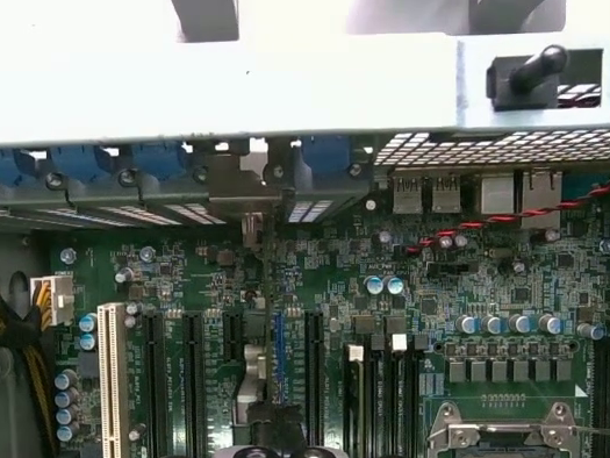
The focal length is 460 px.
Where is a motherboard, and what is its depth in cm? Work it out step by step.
Pixel: (445, 353)
Edge pixels: (72, 324), (596, 361)
Span in the image = sqrt((596 - 72)^2 + (361 - 324)^2) = 525 px
Real span: about 26.6 cm
Distance = focal length * real span / span in the image = 460 * 26.6 / 525 = 23.3 cm
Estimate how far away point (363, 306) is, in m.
0.23
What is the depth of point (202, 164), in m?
0.12
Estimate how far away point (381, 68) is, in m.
0.08
